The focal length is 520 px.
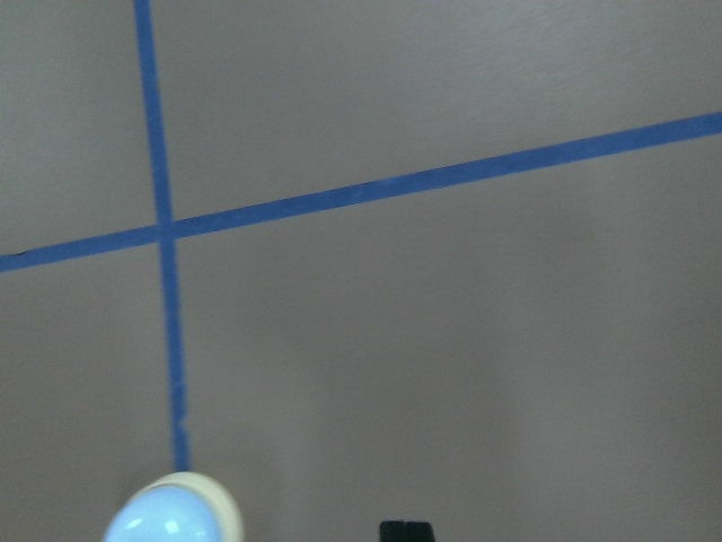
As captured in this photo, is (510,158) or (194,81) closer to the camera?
(510,158)

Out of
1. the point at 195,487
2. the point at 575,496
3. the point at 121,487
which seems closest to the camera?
the point at 575,496

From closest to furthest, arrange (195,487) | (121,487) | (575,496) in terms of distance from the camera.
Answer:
(575,496) < (195,487) < (121,487)

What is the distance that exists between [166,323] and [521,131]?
0.695ft

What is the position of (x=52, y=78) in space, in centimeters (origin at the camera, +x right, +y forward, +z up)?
(-18.3, 30.8, 11.3)

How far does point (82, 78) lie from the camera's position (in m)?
0.30

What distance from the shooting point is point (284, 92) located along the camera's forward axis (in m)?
0.28

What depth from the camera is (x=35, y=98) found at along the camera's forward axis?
0.31 m

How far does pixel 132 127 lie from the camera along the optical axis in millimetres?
296

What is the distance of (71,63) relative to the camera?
30.5 centimetres

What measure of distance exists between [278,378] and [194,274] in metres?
0.07

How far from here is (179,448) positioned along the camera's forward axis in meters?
0.28

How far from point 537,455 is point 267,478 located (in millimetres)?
136

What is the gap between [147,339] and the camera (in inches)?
11.31

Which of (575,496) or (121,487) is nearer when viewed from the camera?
(575,496)

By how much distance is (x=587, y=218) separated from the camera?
248 mm

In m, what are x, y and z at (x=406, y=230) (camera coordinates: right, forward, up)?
(0.023, 0.264, 0.019)

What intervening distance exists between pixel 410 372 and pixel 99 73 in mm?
244

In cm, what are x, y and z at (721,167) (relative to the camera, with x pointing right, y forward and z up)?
(16.6, 23.8, 4.7)

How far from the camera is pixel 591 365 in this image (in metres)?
0.24

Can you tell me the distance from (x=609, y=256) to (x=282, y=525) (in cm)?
21.0

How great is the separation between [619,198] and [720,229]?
0.05 metres

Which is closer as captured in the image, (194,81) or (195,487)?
(195,487)
